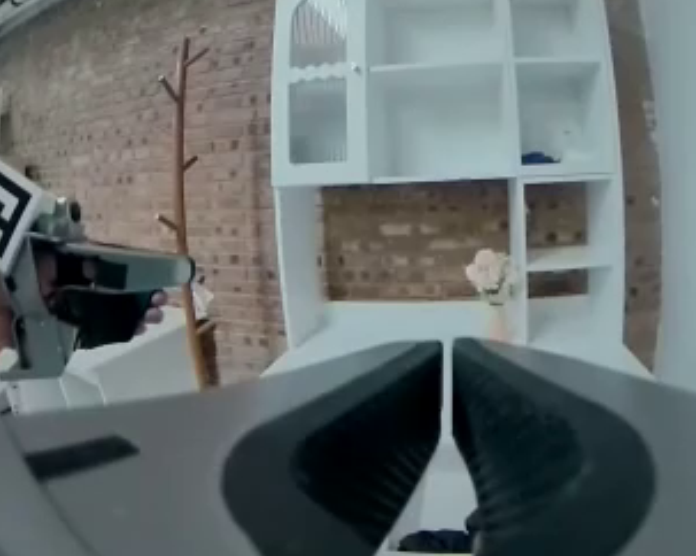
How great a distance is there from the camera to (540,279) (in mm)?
1117

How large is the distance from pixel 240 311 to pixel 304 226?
592mm

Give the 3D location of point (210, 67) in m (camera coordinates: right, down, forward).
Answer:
(-0.654, -0.861, 1.356)

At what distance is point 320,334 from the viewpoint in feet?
4.042

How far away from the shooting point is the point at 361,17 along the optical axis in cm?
80.0

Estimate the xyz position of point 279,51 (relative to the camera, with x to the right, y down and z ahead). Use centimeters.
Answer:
(-24.0, -64.6, 91.1)

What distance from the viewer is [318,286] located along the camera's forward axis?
1302mm

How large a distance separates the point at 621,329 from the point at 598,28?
87.4cm

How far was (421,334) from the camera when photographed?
1.113 meters

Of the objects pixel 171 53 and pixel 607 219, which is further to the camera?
pixel 171 53

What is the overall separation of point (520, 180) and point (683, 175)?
2.014ft

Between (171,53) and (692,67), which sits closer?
(692,67)

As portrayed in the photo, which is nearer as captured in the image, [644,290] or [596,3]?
[596,3]

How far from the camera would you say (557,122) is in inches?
34.92

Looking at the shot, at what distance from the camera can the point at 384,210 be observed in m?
1.243

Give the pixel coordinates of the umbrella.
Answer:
[437, 536]

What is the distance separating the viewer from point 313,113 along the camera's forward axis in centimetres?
92.9

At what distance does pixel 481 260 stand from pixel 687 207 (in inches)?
28.61
